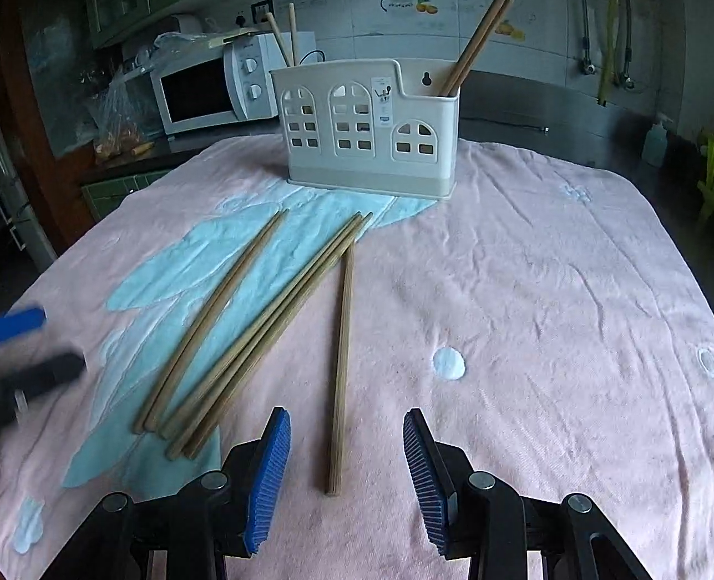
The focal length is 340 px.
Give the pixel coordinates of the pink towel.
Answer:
(540, 298)

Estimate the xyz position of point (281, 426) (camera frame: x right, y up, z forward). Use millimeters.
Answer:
(-25, -45, 106)

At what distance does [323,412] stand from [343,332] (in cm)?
5.3

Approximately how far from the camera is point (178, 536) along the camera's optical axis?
4.9 centimetres

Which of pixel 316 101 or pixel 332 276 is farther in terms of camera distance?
pixel 316 101

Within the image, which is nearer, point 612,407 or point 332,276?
point 612,407

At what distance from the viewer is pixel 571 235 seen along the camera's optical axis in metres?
0.28

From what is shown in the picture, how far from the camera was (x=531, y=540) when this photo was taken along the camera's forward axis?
5.8 centimetres

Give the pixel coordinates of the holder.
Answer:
[368,132]

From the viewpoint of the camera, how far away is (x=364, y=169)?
342 mm

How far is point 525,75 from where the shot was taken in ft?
2.59

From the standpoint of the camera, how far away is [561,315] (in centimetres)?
20.3

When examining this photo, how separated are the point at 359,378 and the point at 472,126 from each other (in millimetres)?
683

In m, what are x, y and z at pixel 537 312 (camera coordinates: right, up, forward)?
(0.122, -0.012, 0.207)

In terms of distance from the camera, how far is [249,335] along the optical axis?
0.671 ft

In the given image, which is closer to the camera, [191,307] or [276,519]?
[276,519]

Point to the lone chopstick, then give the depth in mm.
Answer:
(341, 371), 182 mm

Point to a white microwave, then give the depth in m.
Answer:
(204, 93), 0.784 m

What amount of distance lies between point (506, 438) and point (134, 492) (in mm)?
196

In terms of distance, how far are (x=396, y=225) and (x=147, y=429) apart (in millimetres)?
249

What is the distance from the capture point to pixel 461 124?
685 mm
